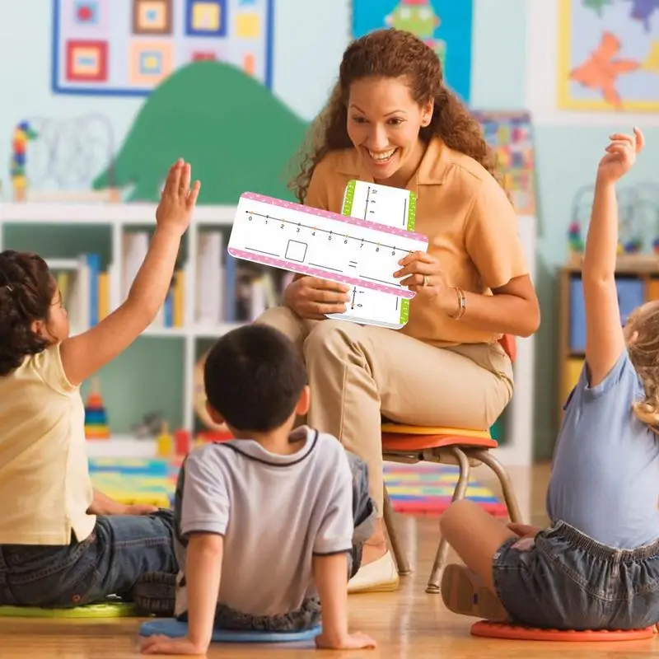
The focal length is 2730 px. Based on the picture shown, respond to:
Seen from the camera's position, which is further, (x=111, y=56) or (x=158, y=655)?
(x=111, y=56)

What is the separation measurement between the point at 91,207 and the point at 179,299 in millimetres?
469

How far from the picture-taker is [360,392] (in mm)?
4691

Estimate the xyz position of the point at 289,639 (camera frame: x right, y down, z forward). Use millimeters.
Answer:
(-56, 433, 3811)

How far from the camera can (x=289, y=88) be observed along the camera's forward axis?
34.2 feet

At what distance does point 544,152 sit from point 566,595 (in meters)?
6.63

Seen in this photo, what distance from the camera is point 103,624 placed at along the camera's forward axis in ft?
13.6

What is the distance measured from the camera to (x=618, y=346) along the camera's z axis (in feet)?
12.9

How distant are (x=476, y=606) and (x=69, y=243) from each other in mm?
6412

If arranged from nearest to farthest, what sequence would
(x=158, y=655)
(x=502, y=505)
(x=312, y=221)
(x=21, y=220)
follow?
(x=158, y=655) → (x=312, y=221) → (x=502, y=505) → (x=21, y=220)

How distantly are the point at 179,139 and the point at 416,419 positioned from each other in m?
5.62

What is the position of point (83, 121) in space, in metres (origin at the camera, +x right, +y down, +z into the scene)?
(-0.93, -0.79, 10.38)

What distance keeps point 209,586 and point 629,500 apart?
2.44 feet

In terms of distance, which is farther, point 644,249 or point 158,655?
point 644,249

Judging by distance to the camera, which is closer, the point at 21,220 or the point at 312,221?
the point at 312,221

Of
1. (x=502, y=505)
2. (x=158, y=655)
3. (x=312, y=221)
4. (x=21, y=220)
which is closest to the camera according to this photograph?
(x=158, y=655)

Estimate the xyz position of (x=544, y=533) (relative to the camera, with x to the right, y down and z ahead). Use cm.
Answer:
(32, 30, 405)

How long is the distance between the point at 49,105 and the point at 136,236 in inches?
27.5

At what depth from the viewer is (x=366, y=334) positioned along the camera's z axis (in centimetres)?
480

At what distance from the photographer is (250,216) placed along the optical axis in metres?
4.60

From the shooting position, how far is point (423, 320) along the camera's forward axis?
16.6 feet

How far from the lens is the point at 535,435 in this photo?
10547 millimetres

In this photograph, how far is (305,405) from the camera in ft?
12.2
